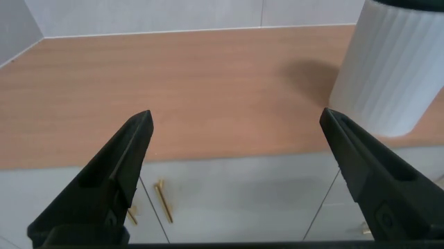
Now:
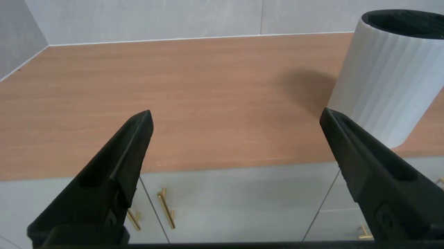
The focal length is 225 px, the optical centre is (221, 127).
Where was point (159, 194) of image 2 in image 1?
[155, 185]
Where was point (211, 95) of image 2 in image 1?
[210, 85]
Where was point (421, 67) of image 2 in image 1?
[433, 47]
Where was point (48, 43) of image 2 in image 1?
[44, 36]
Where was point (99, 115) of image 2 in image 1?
[95, 105]
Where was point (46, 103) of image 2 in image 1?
[40, 93]
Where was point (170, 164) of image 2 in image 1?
[167, 153]
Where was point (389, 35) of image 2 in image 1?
[400, 11]
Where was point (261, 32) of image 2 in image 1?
[261, 24]
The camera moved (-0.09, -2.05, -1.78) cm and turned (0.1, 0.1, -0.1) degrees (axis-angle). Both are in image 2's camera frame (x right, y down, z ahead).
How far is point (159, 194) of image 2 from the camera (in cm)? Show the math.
In image 1: (155, 185)
Lens distortion: small
Corrected for the turn = (155, 185) rotated by (-0.1, -0.1, 0.1) degrees = (154, 185)
Parallax in y = 185 − 194 = -9 px, too small to triangulate
Depth ≈ 43.6 cm
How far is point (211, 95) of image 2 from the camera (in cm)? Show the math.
In image 1: (210, 85)
Lens distortion: small
Corrected for the turn = (210, 85) rotated by (-0.1, -0.1, 0.1) degrees = (210, 85)
Parallax in y = 85 − 95 = -10 px
Pixels from centre = 85 − 127 = -42 px
Depth = (focal length × move down − pixels from centre × move ahead) ÷ parallax = (225 × (-2.05) − (-42) × (-1.78)) ÷ (-10) = (-461.25 − 74.76) ÷ (-10) = -536.01 ÷ (-10) = 53.6 cm
